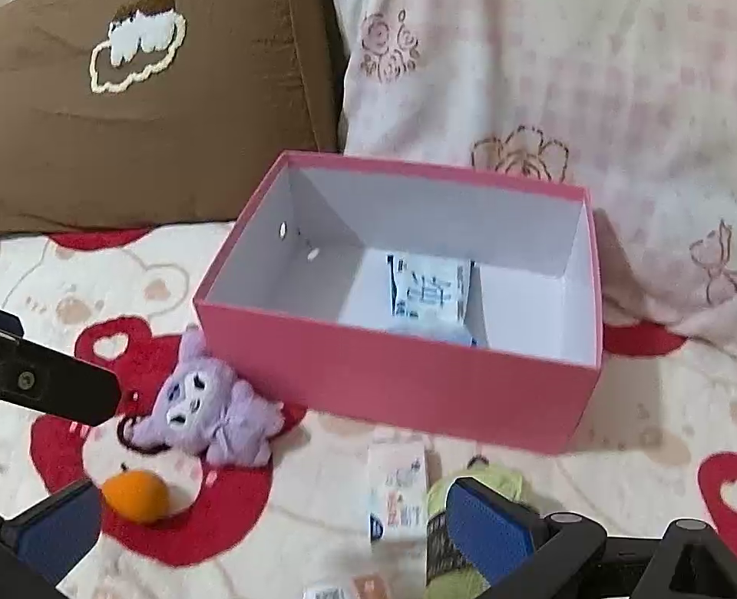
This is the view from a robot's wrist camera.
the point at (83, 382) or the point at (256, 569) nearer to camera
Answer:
The point at (83, 382).
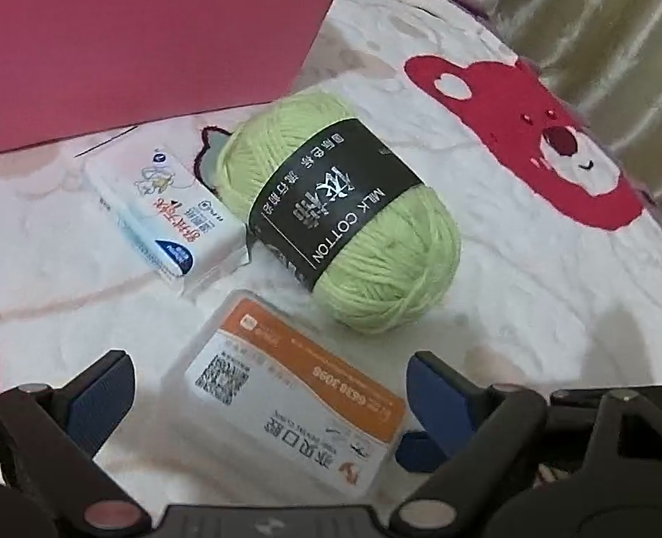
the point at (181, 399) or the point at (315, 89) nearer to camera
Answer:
The point at (181, 399).
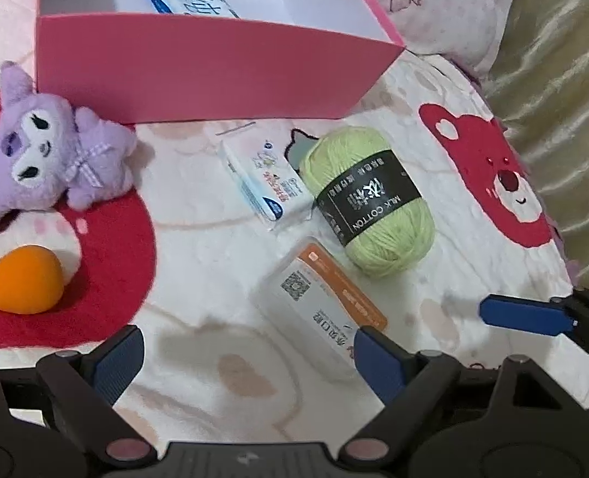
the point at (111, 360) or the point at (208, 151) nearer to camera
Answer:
The point at (111, 360).
